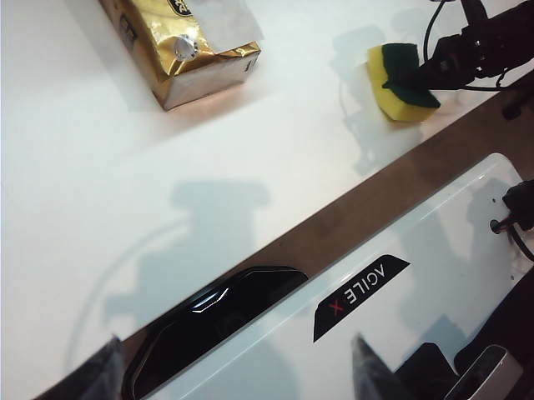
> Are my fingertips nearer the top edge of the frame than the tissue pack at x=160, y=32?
no
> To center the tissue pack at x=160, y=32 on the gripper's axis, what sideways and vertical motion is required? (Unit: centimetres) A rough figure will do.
9 cm left, then 5 cm up
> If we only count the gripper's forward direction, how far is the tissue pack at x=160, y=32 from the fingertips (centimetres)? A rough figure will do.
29 cm
